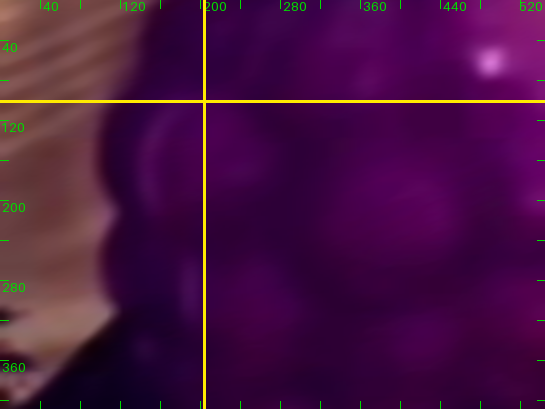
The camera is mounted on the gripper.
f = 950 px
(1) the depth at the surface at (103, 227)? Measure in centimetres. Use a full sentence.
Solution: The surface at (103, 227) sits 18 cm from the camera.
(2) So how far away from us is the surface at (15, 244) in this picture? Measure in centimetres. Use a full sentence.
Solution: From where the picture was taken, the surface at (15, 244) is about 18 cm away.
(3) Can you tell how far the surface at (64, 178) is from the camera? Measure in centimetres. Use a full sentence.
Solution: In this image, the depth of the surface at (64, 178) is roughly 18 cm.
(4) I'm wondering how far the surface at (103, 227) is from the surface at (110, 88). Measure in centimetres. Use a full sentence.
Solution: The surface at (110, 88) and the surface at (103, 227) sit about 3 cm from each other.
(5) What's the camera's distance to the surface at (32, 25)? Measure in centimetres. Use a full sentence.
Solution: The distance between the lens and the surface at (32, 25) is 17 cm.
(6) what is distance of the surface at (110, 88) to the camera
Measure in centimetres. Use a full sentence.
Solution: The surface at (110, 88) lies at roughly 17 cm from the camera.
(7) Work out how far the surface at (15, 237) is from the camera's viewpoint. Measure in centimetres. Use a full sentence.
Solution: Relative to the camera, the surface at (15, 237) sits at a depth of 18 cm.
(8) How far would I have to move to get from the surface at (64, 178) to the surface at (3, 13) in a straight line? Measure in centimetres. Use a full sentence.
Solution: The surface at (64, 178) and the surface at (3, 13) sit about 3 cm from each other.
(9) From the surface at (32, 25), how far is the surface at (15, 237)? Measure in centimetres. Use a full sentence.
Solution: Measured in 3D, the distance from the surface at (32, 25) to the surface at (15, 237) is 4 cm.
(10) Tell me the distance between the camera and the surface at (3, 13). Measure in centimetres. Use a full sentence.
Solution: The distance from the camera to the surface at (3, 13) is 17 cm.
